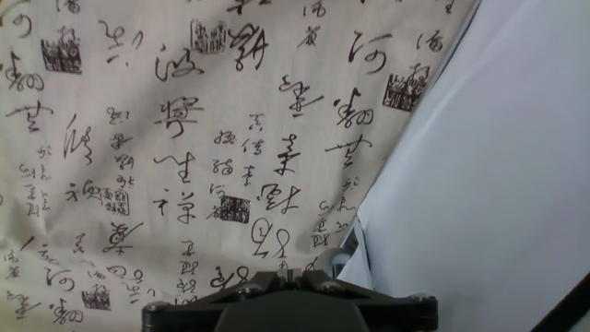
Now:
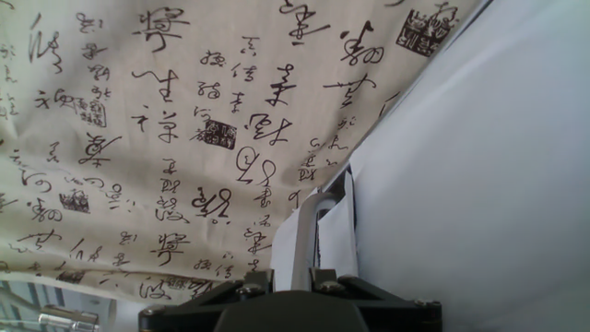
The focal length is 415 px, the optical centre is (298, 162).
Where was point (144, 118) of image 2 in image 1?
[164, 201]
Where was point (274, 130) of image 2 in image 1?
[284, 198]
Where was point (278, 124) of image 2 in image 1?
[288, 191]
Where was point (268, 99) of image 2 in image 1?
[276, 169]
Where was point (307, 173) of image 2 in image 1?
[320, 239]
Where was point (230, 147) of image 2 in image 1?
[245, 220]
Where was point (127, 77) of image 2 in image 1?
[149, 164]
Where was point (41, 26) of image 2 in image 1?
[75, 124]
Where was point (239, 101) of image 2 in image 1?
[250, 174]
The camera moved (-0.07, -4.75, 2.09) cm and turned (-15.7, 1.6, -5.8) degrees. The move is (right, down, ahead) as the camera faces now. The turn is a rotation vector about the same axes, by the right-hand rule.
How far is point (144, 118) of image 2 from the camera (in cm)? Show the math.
Match in image 1: (164, 201)
Lens distortion: small
Corrected for the turn = (164, 201) rotated by (15.7, -1.6, 5.8) degrees = (151, 71)
Parallax in y = 71 - 118 = -47 px
Pixels from centre = 71 - 162 = -91 px
Depth = (focal length * move down - pixels from centre * move ahead) / parallax = (415 * (-4.75) - (-91) * 2.09) / (-47) = (-1971.25 - (-190.19)) / (-47) = -1781.06 / (-47) = 37.9 cm
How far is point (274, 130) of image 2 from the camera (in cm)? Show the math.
Match in image 1: (284, 198)
Lens distortion: small
Corrected for the turn = (284, 198) rotated by (15.7, -1.6, 5.8) degrees = (274, 81)
Parallax in y = 81 - 130 = -49 px
Pixels from centre = 81 - 162 = -81 px
Depth = (focal length * move down - pixels from centre * move ahead) / parallax = (415 * (-4.75) - (-81) * 2.09) / (-49) = (-1971.25 - (-169.29)) / (-49) = -1801.96 / (-49) = 36.8 cm
